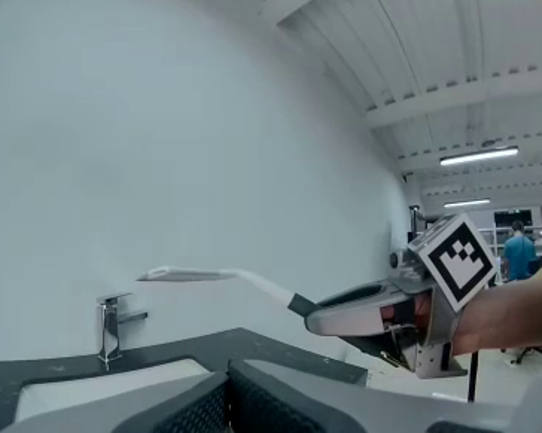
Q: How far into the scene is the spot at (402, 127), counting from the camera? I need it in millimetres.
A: 2345 millimetres
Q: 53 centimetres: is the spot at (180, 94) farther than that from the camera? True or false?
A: True
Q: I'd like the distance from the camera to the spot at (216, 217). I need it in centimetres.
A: 78.8 centimetres
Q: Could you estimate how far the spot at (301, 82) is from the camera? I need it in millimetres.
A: 1396 millimetres
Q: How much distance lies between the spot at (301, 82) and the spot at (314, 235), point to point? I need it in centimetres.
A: 97.3 centimetres
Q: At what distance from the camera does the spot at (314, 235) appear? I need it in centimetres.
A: 125.7 centimetres
